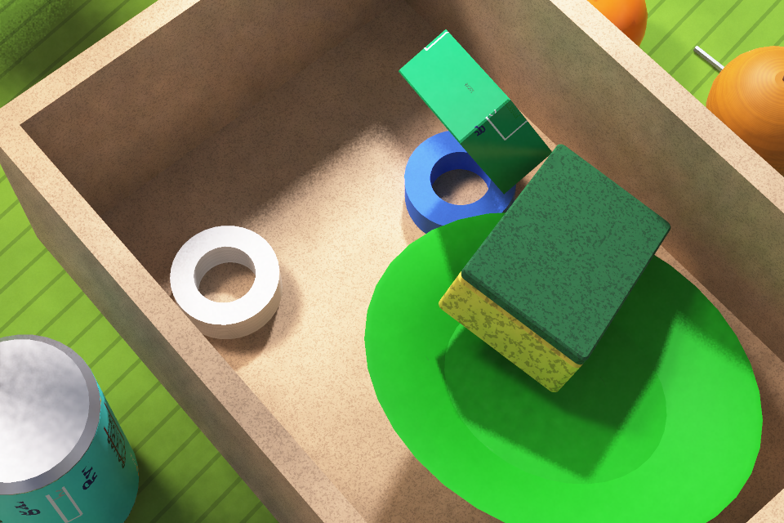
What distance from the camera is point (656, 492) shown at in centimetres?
68.7

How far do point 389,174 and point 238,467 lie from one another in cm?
18.6

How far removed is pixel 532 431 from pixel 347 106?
0.807ft

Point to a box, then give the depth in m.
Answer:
(475, 111), 0.725 m

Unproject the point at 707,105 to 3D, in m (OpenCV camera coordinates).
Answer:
(0.167, -0.083, 0.823)

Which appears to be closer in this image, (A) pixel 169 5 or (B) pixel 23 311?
(A) pixel 169 5

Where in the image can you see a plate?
(583, 440)

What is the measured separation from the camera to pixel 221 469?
777 mm

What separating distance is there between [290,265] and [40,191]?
0.158 m

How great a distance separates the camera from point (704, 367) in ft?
2.428

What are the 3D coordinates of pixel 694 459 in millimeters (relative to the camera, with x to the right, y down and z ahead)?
(137, 89, 703)

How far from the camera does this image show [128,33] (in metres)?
0.748

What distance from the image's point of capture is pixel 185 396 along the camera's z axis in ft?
2.458

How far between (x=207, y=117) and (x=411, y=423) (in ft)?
0.813

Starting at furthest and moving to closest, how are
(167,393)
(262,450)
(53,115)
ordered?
(167,393), (53,115), (262,450)

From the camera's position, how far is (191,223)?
834 mm

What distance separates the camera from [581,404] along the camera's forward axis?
2.356 feet

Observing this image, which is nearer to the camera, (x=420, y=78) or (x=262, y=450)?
(x=262, y=450)

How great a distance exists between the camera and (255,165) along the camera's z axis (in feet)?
2.784
